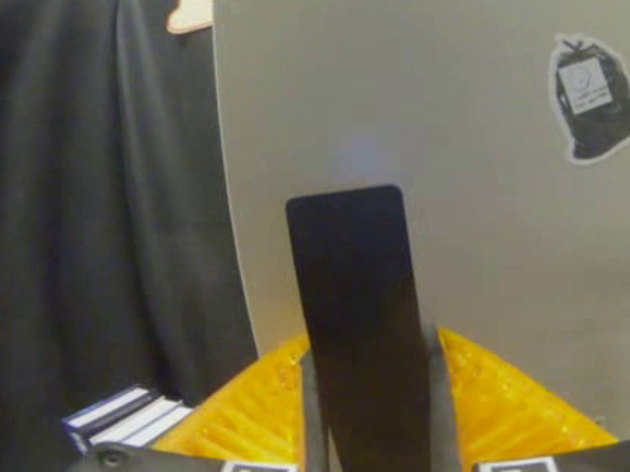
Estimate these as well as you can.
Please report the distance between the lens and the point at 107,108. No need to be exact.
Roughly 80 cm
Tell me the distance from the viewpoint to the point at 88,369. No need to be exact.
Roughly 73 cm
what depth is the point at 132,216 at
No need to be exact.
Roughly 83 cm
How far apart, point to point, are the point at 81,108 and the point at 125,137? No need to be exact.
Roughly 10 cm
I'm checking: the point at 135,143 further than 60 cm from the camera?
Yes
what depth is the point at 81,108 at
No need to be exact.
Roughly 76 cm
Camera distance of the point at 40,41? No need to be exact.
Roughly 67 cm
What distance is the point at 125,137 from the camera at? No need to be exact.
Roughly 81 cm
